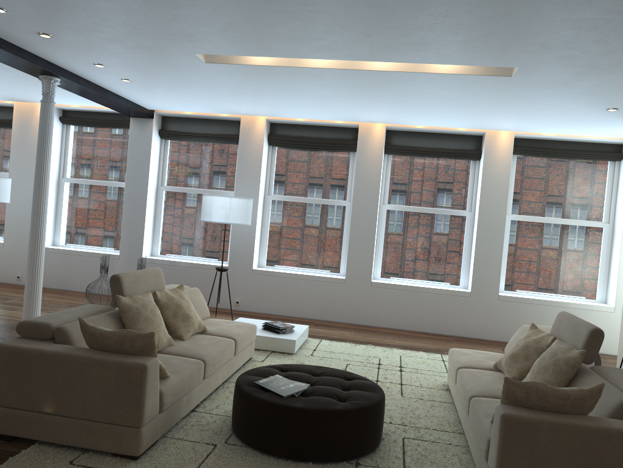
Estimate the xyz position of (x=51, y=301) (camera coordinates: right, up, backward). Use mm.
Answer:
(-3752, -979, -7783)

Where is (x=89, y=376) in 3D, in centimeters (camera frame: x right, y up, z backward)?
(-129, -83, -314)

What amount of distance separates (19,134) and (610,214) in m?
9.39

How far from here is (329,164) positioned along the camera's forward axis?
855cm

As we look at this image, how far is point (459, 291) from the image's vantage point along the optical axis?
25.9 feet

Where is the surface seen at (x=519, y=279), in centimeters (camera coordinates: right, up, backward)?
(311, -68, -808)

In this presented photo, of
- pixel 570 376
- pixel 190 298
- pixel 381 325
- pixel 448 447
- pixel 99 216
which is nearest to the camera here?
pixel 570 376

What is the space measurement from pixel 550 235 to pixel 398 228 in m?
2.23

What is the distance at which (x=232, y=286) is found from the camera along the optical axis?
8.43 meters

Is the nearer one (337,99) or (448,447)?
(448,447)

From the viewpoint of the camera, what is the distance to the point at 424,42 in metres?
4.33

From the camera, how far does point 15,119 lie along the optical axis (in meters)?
8.98

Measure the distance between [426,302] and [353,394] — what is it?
459 centimetres

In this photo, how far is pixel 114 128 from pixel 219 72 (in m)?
4.04

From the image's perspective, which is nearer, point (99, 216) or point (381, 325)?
point (381, 325)

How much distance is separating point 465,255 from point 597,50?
4.38 m

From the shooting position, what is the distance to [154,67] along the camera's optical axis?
5868 millimetres

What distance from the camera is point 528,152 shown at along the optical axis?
7947 millimetres

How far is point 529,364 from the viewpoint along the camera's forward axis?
4.13 meters

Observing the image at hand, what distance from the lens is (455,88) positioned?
221 inches

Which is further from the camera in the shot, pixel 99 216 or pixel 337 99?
pixel 99 216

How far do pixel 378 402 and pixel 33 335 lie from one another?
225 centimetres

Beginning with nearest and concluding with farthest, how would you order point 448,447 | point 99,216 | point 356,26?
point 448,447 < point 356,26 < point 99,216
